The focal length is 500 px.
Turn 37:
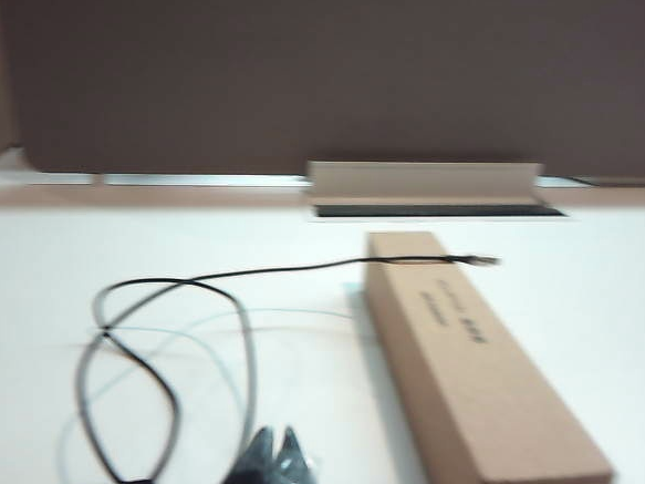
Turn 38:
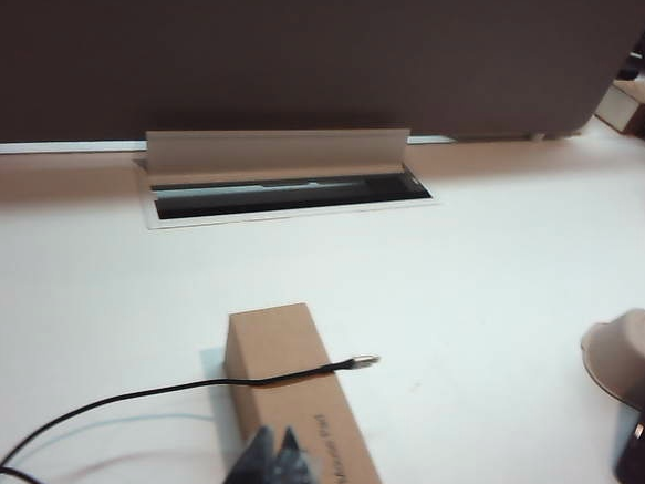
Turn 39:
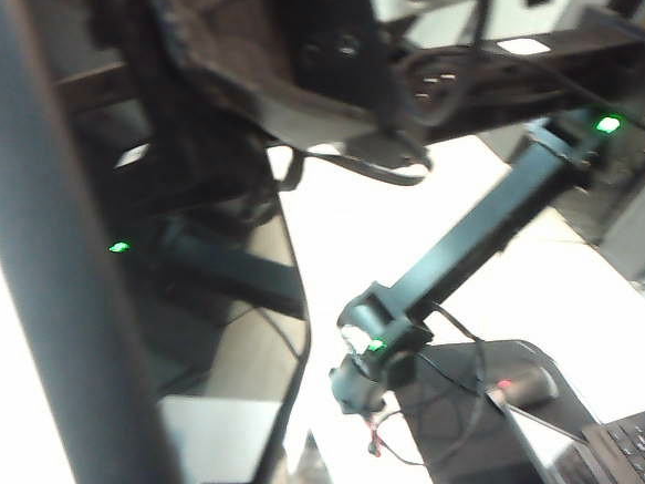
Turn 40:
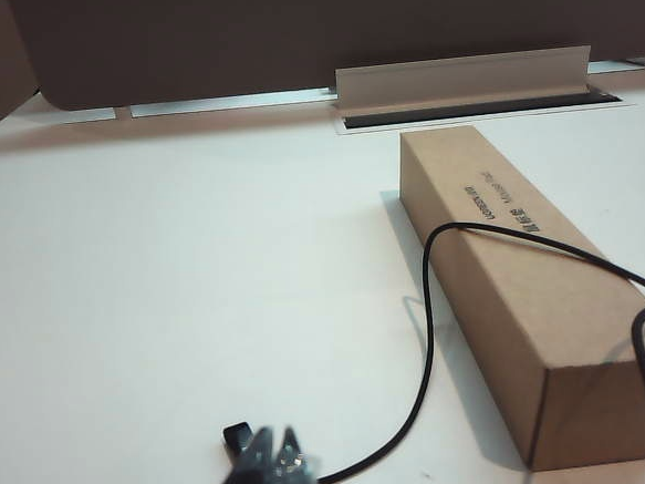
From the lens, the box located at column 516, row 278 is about 25.7 cm away.
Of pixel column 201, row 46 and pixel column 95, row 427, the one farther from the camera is pixel column 201, row 46.
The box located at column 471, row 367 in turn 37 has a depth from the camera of 29.8 cm.
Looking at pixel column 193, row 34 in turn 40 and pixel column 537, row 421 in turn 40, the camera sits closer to pixel column 537, row 421 in turn 40.
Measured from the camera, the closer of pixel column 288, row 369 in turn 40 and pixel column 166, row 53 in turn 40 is pixel column 288, row 369 in turn 40.
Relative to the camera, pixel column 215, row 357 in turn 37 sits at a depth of 40.3 cm.
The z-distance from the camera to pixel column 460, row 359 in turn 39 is 68.4 cm.
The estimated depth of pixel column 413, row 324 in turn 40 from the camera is 33.1 cm.
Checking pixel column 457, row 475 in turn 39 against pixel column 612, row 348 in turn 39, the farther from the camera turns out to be pixel column 612, row 348 in turn 39.
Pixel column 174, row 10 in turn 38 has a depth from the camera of 54.1 cm.
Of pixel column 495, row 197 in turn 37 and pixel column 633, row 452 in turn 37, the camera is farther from pixel column 495, row 197 in turn 37.
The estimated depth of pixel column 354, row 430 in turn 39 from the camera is 53.6 cm.
